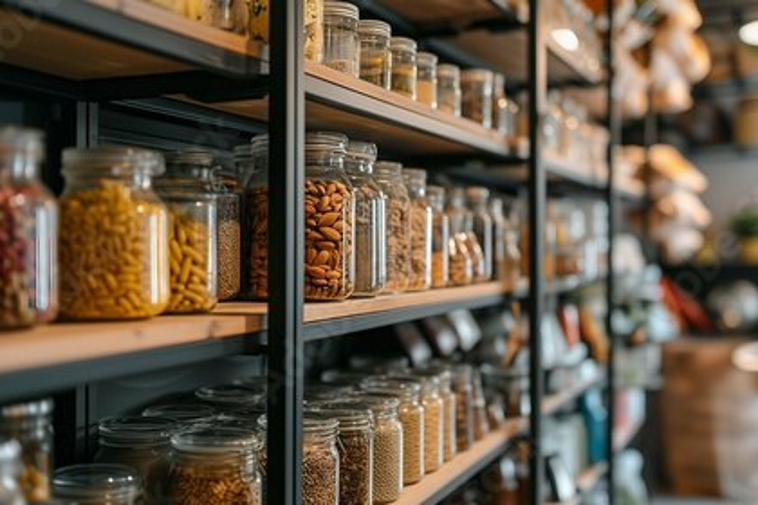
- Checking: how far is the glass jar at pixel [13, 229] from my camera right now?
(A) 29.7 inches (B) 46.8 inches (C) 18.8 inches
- B
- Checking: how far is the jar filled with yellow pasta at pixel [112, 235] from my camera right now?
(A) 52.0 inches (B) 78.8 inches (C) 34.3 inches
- A
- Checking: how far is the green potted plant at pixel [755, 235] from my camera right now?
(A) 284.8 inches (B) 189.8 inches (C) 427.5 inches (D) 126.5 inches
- B
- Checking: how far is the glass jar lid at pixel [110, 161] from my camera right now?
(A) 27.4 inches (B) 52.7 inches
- B
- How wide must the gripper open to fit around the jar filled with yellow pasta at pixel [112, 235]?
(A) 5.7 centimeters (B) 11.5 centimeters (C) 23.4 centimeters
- B
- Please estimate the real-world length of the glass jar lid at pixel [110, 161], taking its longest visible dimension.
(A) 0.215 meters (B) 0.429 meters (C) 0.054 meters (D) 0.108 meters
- D
